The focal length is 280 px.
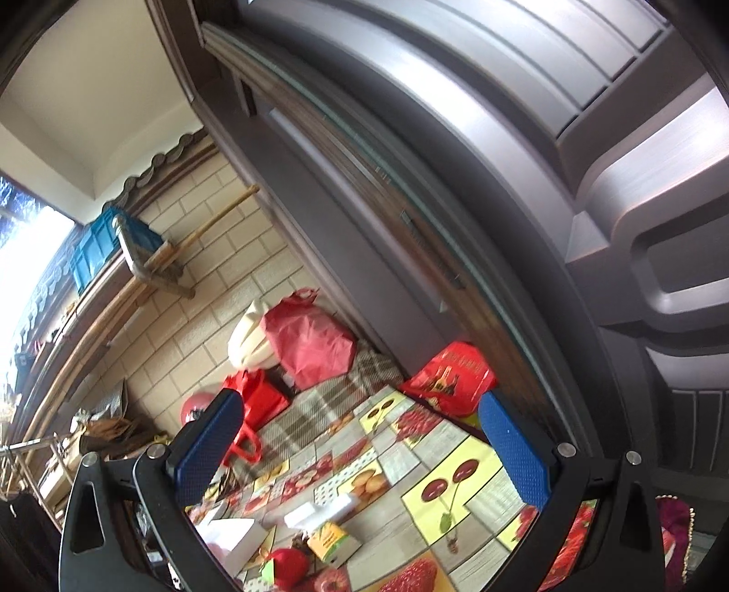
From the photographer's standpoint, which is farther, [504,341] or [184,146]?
[184,146]

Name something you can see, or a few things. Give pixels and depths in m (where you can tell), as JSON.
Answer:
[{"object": "red bag", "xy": [451, 373], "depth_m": 0.791}, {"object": "apple", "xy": [290, 569]}]

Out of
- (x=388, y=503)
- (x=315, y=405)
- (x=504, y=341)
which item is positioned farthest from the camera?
(x=315, y=405)

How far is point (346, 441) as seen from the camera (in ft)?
2.102

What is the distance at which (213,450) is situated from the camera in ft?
0.250

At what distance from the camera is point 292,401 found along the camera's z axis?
962 mm

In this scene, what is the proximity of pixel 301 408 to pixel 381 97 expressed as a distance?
91.8 centimetres

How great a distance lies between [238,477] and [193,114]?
6.665 feet

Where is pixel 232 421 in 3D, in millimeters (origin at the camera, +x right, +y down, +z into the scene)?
(-49, 43, 92)

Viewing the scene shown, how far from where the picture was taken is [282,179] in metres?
0.981

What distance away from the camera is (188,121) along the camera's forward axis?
123.7 cm

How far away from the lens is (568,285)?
342 millimetres

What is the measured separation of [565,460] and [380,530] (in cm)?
32.4

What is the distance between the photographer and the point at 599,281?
284 millimetres

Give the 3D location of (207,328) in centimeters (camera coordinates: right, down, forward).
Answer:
(-75.2, 9.9, 122.7)

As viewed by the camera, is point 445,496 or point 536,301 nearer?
point 445,496

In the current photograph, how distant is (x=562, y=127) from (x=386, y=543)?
514mm

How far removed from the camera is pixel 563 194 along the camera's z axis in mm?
273
